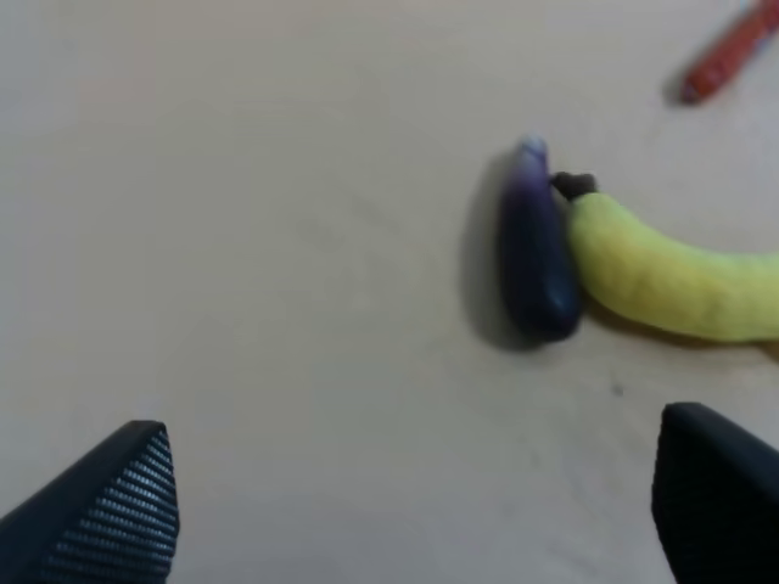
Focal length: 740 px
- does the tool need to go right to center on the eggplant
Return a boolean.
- true
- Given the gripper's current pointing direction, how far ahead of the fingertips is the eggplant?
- ~0.278 m
